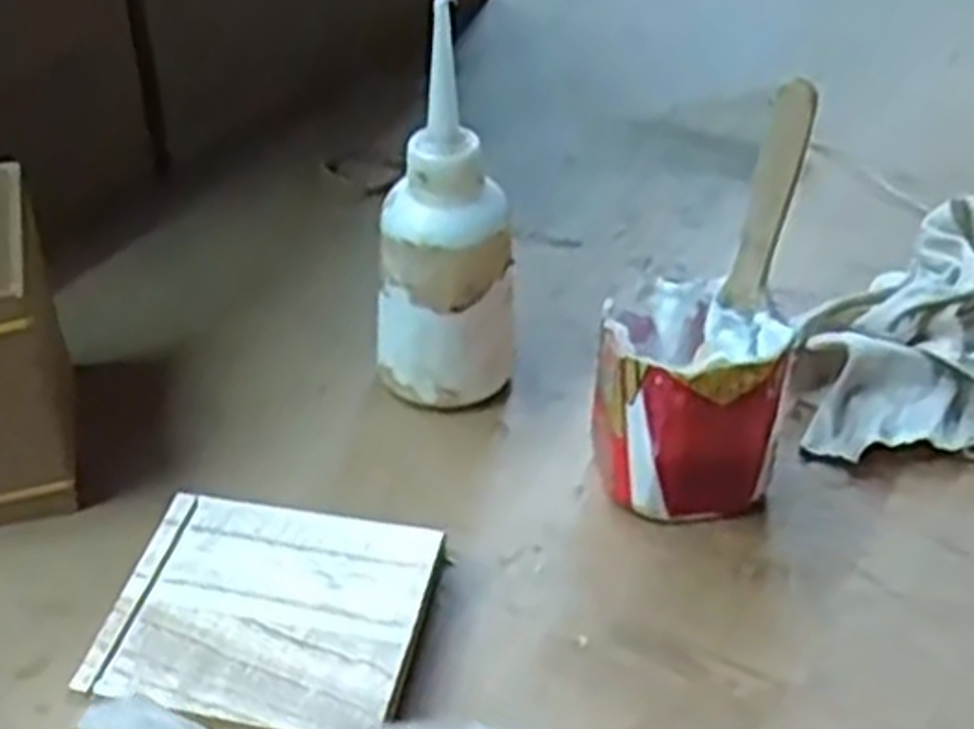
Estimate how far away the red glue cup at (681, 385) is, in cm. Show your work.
Edge pixels: (691, 279), (691, 522)
Real size ≈ 9.8 cm
Apparent size = 522 − 279 = 243 px
Focal length ≈ 1210 px
Depth = focal length × real size ÷ apparent size = 1210 × 9.8 ÷ 243 = 48.8 cm
